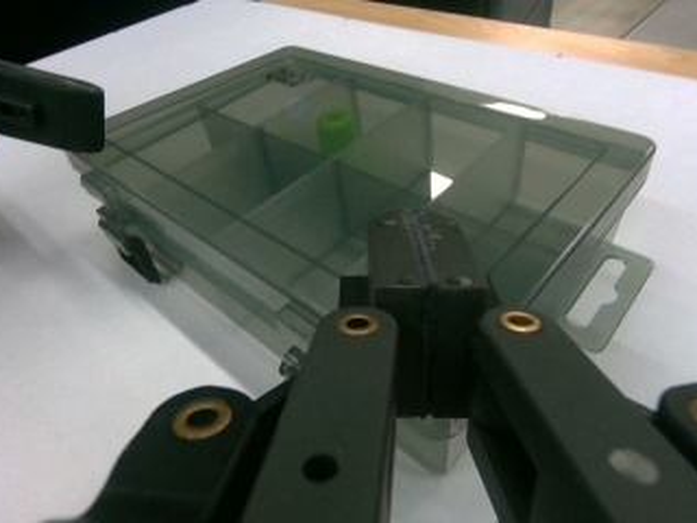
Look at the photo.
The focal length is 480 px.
The point at (663,88) has a depth from the camera of 277 millimeters.
Along the camera's viewing axis, the point at (580,75) is 300 millimeters out.
How much farther the point at (221,334) is than the point at (406,373) from the camera: 103 millimeters.
For the point at (292,35) versus the point at (678,275), closer to the camera is the point at (678,275).
In camera coordinates, the point at (587,378) has a depth of 59 millimeters.
The real-world distance between the point at (406,373) and the point at (292,35) is approximately 401 millimeters.
A straight line from the point at (663,88) to the point at (580,75) would be 49 millimeters long.
